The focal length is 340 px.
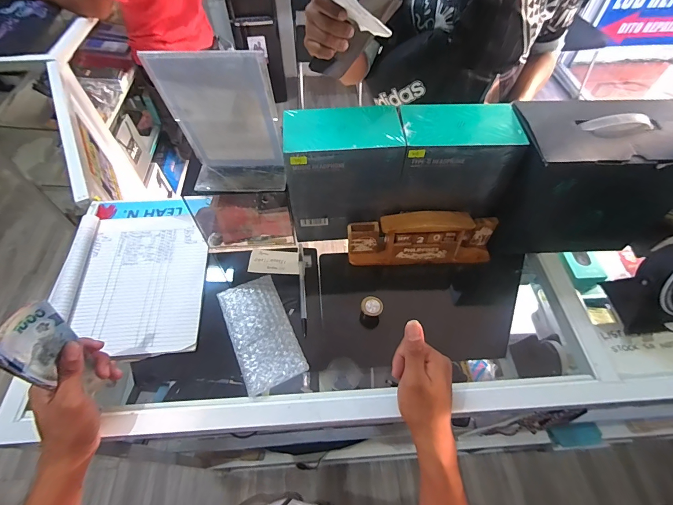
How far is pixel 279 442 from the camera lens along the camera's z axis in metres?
1.01

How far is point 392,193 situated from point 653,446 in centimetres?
153.4

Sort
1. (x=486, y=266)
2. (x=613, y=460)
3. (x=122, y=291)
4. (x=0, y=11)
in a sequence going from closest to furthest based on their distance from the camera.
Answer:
(x=122, y=291), (x=486, y=266), (x=0, y=11), (x=613, y=460)

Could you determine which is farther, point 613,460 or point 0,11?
point 613,460

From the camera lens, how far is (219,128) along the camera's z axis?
1.480ft

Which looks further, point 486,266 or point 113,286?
point 486,266

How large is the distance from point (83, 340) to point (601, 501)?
1.64m

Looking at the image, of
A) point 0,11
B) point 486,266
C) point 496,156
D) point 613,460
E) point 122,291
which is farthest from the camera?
point 613,460

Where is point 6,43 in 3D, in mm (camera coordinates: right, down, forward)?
(-988, -626, 1021)

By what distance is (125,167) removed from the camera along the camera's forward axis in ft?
4.14

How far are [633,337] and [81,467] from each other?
2.518 ft

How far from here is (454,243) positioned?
0.55 meters

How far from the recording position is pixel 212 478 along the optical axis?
4.186ft

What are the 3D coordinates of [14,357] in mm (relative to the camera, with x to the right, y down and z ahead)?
(-319, 103, 337)

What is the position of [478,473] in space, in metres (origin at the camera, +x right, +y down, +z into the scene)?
(0.533, 0.827, 1.279)

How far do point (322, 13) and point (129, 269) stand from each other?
19.08 inches

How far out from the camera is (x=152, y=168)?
4.791 feet

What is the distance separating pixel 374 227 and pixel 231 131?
0.25 m

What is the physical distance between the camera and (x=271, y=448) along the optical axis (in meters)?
1.03

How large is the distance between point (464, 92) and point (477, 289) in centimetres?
43.5

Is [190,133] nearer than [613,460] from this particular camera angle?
Yes

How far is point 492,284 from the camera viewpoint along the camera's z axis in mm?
690

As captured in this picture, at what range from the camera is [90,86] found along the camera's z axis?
3.604 feet
